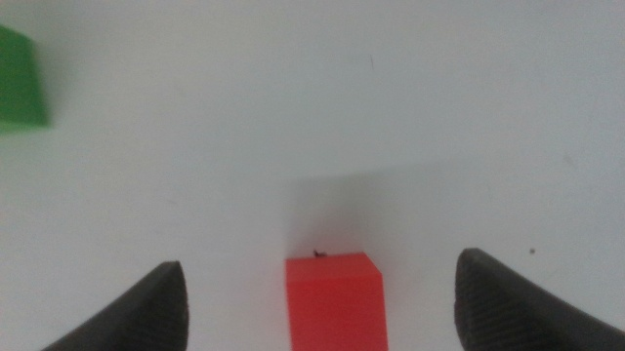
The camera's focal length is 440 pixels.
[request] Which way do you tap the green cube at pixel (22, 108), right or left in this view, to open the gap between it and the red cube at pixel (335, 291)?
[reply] left
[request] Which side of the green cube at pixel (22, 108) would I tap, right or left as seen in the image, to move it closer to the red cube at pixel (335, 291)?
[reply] left
